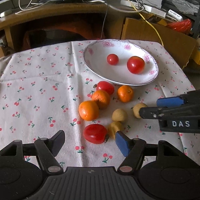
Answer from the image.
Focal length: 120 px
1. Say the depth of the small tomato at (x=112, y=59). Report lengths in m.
0.274 m
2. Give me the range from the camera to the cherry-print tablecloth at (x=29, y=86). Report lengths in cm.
23.3 cm
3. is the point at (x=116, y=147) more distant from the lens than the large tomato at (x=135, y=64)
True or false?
false
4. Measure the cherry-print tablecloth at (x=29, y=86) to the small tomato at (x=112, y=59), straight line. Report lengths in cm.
19.9 cm
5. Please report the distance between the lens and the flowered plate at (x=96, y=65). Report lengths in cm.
27.7 cm
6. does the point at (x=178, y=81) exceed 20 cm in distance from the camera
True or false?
true
